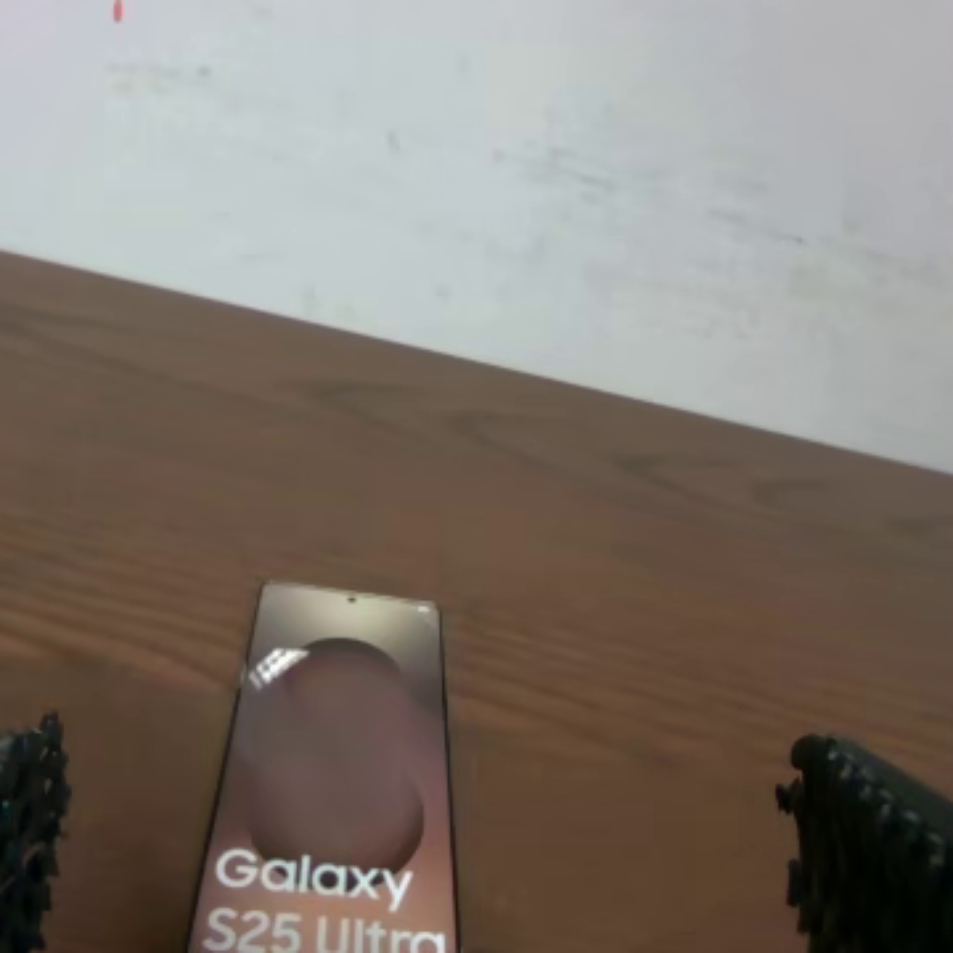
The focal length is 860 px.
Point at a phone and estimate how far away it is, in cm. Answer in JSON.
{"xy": [326, 864], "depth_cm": 25.6}
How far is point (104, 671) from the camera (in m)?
0.306
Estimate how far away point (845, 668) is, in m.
0.421
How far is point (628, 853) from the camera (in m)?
0.298
